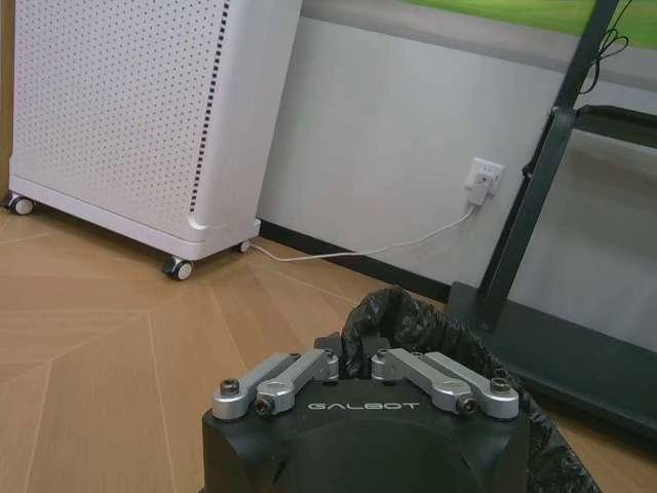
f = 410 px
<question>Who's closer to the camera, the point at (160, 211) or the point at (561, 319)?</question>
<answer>The point at (160, 211), I think.</answer>
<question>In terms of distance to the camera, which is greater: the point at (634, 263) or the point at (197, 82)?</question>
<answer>It's the point at (634, 263).</answer>
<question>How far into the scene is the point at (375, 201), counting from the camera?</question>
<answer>124 cm from the camera.</answer>
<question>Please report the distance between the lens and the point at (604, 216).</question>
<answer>Its depth is about 106 cm.</answer>
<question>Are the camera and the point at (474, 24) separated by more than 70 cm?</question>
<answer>yes</answer>
